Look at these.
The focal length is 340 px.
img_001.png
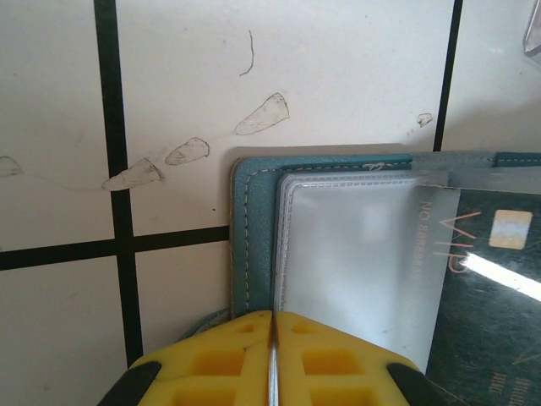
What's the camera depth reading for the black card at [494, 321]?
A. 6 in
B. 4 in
B

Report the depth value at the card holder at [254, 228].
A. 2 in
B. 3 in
B

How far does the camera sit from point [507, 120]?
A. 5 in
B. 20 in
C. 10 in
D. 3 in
A

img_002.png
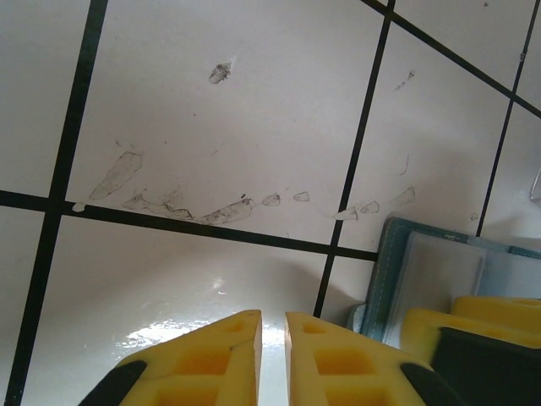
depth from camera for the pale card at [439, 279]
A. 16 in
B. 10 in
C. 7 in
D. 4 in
C

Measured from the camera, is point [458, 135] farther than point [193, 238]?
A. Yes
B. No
A

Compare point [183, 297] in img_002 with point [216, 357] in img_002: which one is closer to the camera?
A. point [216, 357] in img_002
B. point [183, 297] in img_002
A

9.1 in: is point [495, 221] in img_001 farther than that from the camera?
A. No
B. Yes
A

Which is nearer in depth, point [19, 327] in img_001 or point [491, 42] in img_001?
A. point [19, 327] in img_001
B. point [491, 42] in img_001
A

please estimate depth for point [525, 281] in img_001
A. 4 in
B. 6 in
A

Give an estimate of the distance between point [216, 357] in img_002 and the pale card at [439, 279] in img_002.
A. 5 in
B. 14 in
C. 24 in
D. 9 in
A

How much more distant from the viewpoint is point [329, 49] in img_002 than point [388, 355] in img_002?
2 in

